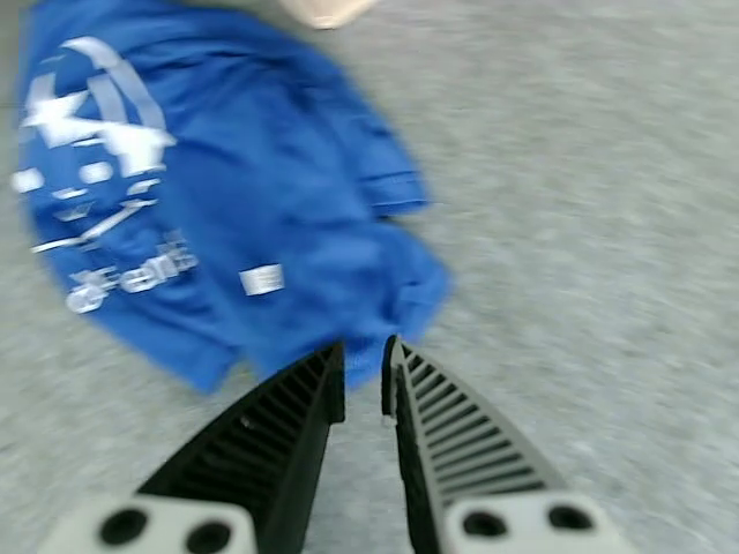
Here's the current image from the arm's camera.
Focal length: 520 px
please estimate depth for the spot at pixel (440,423)
(Unit: centimetres)
Answer:
About 9.7cm
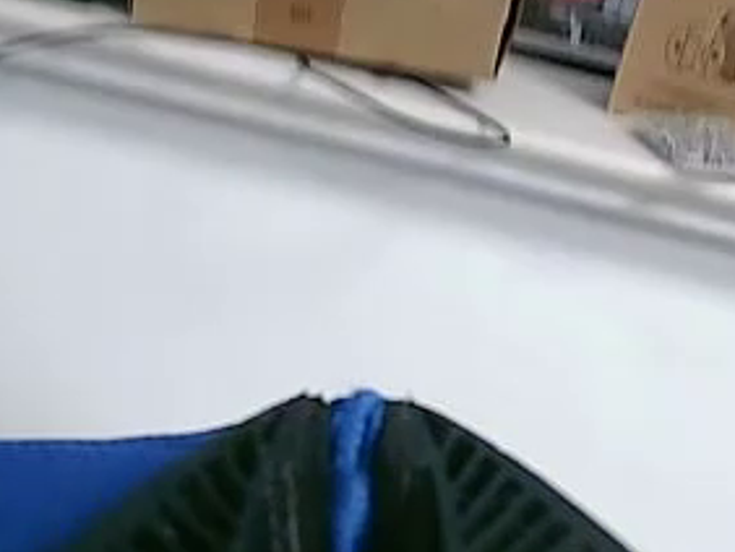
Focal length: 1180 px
please estimate depth for the spot at pixel (418,212)
(Unit: centimetres)
Answer:
About 61.7cm
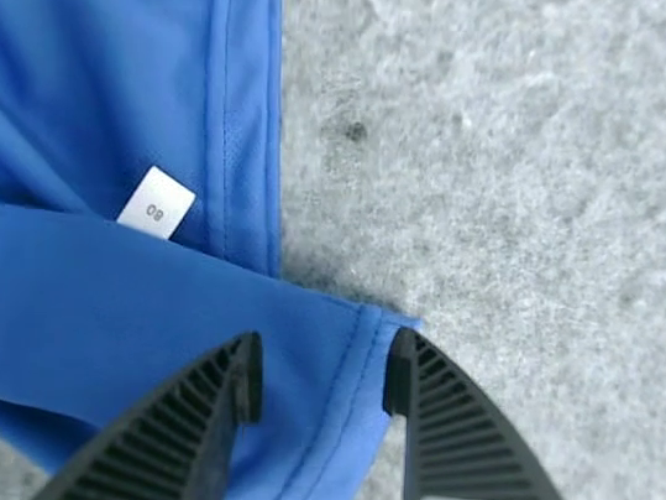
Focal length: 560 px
please estimate depth for the white tag @ (157,203)
(Unit: centimetres)
Answer:
About 16.3cm
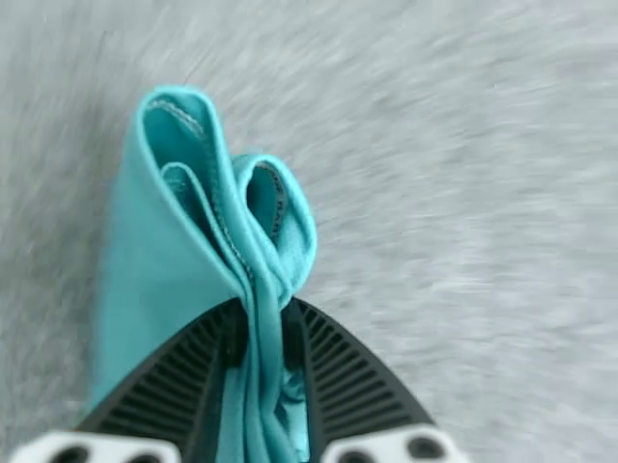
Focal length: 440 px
please estimate depth for the spot at pixel (195,181)
(Unit: centimetres)
Answer:
About 14.7cm
